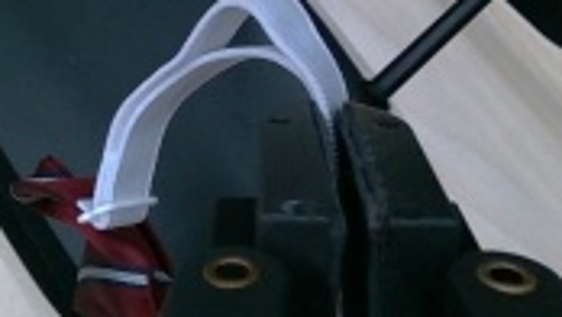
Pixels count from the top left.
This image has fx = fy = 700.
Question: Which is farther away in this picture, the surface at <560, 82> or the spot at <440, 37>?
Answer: The surface at <560, 82>.

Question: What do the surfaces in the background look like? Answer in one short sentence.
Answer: There is a large dark area, with a pale, wood-like surface at the right.

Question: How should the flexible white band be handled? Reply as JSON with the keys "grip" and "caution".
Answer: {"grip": "pinch it gently but firmly", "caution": "avoid creasing it or tugging hard on what is attached"}

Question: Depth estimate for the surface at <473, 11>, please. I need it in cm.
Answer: 14.1 cm.

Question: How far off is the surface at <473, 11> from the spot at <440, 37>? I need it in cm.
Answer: 1.4 cm.

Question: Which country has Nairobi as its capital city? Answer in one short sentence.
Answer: Nairobi is the capital of Kenya.

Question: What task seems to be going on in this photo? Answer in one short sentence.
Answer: The gripper seems to be holding or moving a looped white band with a red item at its end.

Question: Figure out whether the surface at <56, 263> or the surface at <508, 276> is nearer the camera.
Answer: The surface at <508, 276>.

